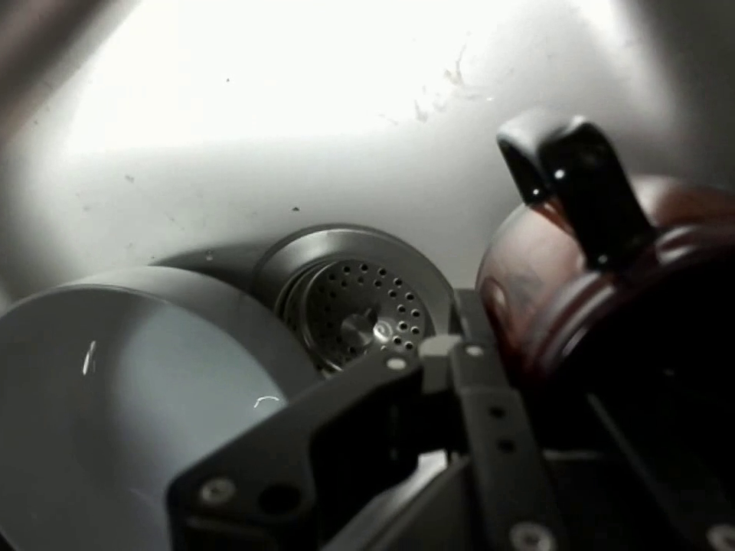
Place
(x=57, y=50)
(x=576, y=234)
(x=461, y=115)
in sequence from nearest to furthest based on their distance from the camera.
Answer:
(x=576, y=234) < (x=461, y=115) < (x=57, y=50)

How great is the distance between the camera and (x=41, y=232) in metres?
0.306

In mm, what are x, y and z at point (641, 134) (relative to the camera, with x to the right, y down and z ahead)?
(111, -57, 225)

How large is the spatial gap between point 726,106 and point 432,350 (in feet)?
0.546

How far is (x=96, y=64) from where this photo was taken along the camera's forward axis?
268 mm

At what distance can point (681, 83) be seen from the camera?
0.710ft

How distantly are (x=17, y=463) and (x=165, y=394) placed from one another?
7.5 cm

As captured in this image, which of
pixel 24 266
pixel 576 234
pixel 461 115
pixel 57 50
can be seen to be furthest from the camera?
pixel 24 266

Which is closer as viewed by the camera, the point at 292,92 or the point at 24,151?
the point at 292,92

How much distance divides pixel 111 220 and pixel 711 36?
283mm

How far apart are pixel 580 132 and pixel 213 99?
197 millimetres

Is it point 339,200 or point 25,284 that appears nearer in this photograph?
point 339,200

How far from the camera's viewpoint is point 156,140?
10.81 inches

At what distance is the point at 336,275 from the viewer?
27.4 centimetres

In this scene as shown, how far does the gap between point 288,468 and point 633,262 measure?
77mm

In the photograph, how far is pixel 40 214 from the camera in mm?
303

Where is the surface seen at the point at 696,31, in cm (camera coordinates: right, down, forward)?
(12.4, -9.2, 21.0)

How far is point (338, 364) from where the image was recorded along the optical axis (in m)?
0.290

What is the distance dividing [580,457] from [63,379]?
28.6 cm

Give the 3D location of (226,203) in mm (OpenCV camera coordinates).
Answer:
(-69, -35, 277)

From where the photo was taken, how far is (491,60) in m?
0.230

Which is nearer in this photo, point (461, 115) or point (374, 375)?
point (374, 375)

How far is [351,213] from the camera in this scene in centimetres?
26.4
